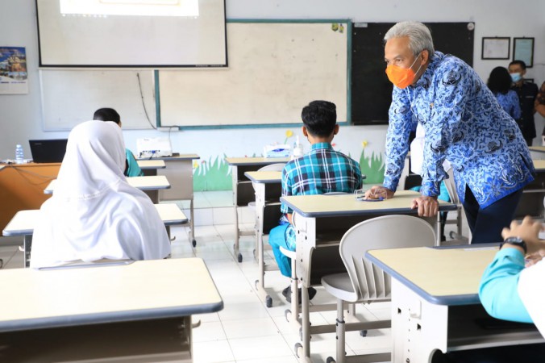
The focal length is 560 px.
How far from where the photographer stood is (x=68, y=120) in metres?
6.57

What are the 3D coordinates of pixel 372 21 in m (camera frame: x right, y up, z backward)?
(1.29, 2.07, -7.24)

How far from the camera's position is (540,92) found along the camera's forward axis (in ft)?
24.7

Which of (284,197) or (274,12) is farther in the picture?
(274,12)

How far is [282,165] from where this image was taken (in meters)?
4.37

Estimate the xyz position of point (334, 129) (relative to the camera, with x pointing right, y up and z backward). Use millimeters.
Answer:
(319, 269, -2900)

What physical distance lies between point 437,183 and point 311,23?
17.2 ft

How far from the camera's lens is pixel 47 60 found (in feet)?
21.0

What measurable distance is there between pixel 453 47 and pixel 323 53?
181 centimetres

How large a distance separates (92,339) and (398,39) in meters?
1.54

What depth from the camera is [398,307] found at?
1.59 m

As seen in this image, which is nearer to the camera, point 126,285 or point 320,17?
point 126,285

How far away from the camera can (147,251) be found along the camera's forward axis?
2.13 m

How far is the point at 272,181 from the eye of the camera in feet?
12.4

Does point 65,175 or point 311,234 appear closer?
point 65,175

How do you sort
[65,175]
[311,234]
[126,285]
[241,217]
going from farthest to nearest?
[241,217]
[311,234]
[65,175]
[126,285]

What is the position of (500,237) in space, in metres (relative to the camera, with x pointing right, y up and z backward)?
(0.90, -0.22, -2.21)

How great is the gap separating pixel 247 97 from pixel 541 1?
433 cm

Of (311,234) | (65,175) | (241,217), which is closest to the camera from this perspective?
(65,175)

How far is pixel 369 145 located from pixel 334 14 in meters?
1.77

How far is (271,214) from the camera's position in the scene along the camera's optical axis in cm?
406

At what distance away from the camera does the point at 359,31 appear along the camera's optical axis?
7.22m

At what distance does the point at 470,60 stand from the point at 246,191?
167 inches
